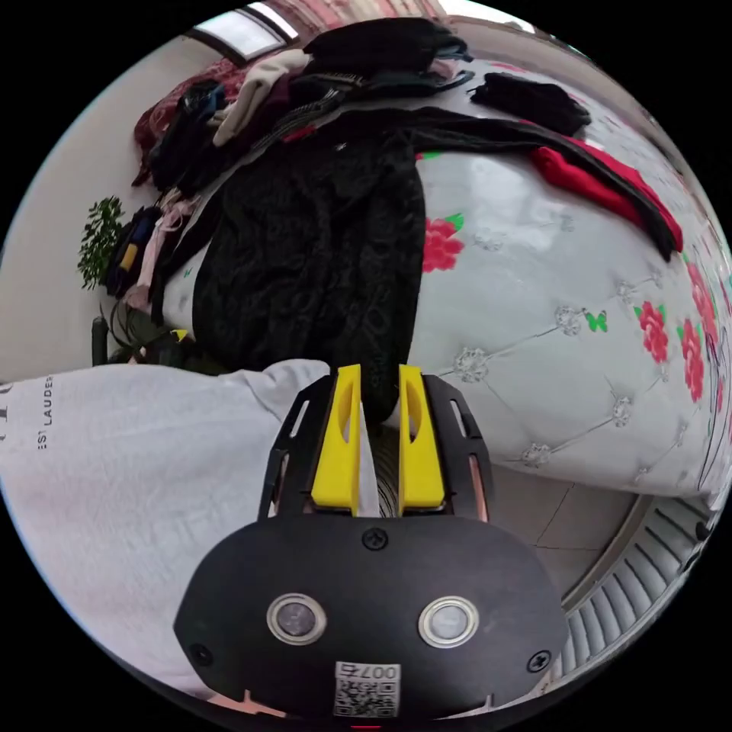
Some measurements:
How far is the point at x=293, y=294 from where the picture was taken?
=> about 25.1 centimetres
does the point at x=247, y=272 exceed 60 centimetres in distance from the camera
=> no
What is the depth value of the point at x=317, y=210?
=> about 26.2 centimetres
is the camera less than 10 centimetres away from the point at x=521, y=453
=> no
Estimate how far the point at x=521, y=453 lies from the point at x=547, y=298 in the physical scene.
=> about 15.9 centimetres
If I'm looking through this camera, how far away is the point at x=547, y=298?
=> about 16.2 centimetres
